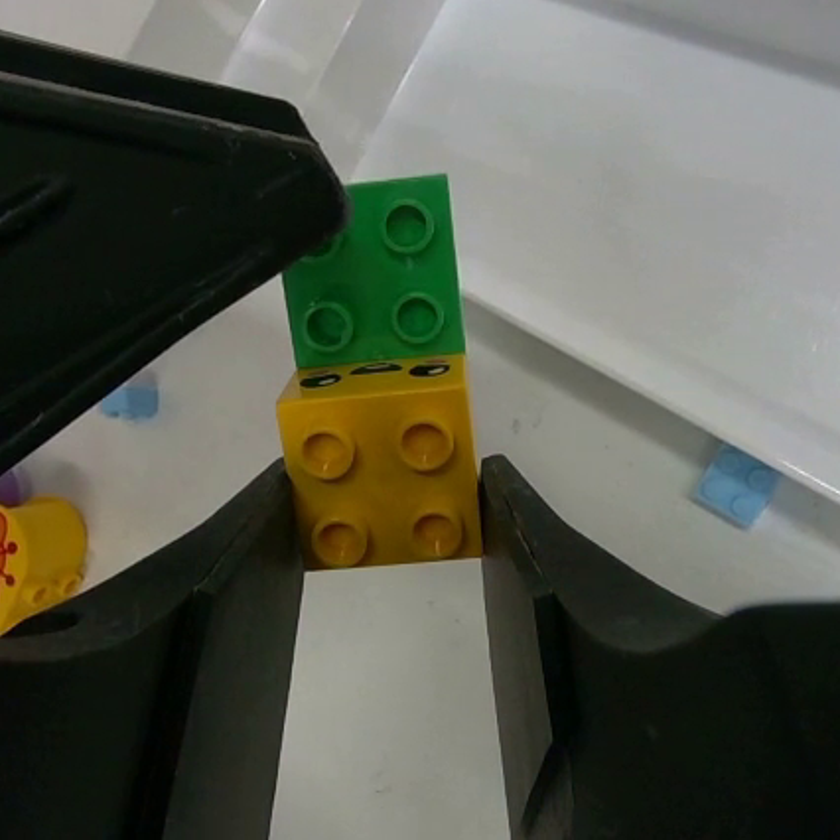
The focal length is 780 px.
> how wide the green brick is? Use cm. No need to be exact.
3
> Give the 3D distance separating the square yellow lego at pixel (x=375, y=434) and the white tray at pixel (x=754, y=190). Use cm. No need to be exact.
14
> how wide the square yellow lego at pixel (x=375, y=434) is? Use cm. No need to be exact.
3
